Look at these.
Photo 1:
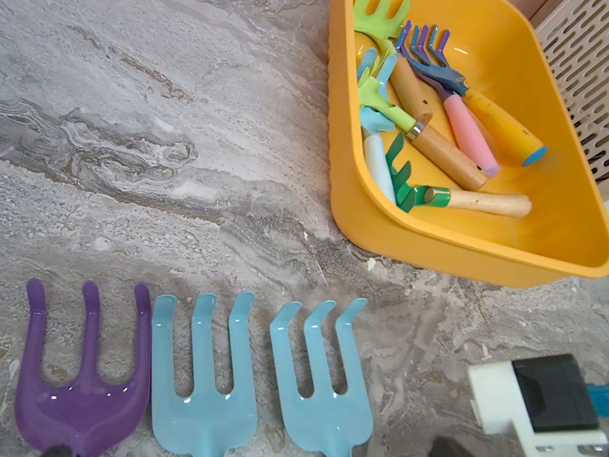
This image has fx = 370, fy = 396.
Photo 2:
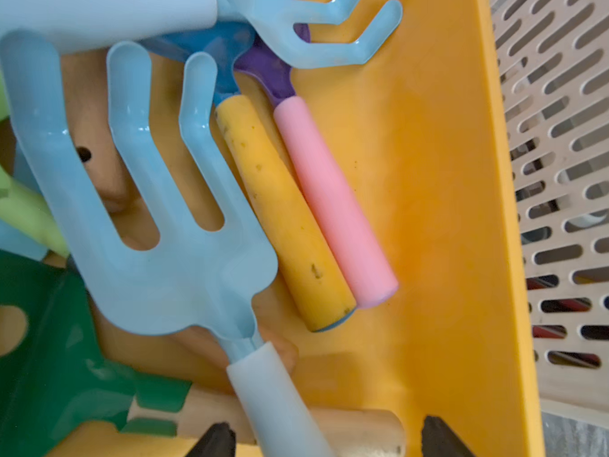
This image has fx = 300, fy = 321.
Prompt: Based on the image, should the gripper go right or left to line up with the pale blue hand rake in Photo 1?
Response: Left.

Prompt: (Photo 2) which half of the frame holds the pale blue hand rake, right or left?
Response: Left.

